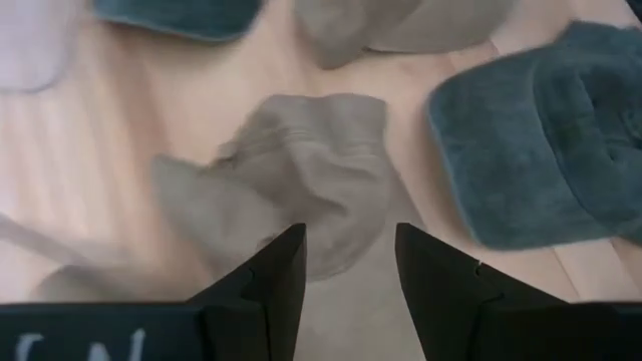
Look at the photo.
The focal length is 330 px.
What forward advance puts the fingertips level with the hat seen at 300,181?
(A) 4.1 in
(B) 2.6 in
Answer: A
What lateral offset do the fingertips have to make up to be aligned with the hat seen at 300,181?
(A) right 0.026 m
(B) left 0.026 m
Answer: B
